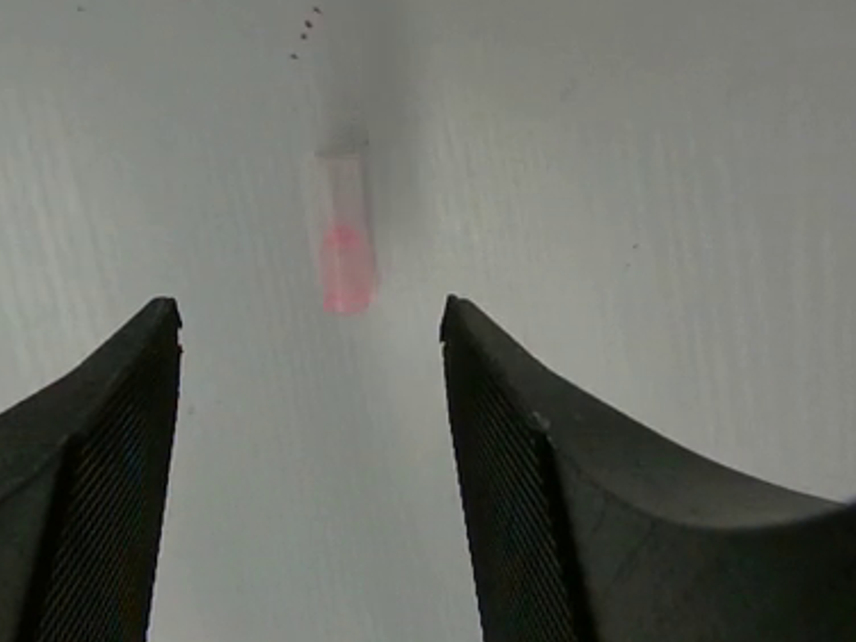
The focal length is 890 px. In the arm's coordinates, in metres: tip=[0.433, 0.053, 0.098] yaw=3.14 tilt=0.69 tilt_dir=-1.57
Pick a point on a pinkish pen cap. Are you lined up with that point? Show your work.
Pinkish pen cap: at (340, 240)
Where the gripper would land if it went straight down: (313, 217)
Gap right in the picture ≈ 0.007 m
Gap up in the picture ≈ -0.006 m
Picture right, in the arm's axes = (cos(yaw), sin(yaw)) = (cos(3.14), sin(3.14)) = (-1.000, 0.002)
Picture up, in the arm's axes = (-sin(yaw), cos(yaw)) = (-0.002, -1.000)
Move = gap right × picture right + gap up × picture up = 0.007 × (-1.000, 0.002) + (-0.006) × (-0.002, -1.000) = (-0.007, 0.006) m
Target = tip + move = (0.433, 0.053) + (-0.007, 0.006) = (0.426, 0.059) m
Distance to move = √((-0.007)² + 0.006²) = 0.009 m
Lined up (within 0.02 m)? 0.009 < 0.02, so yes
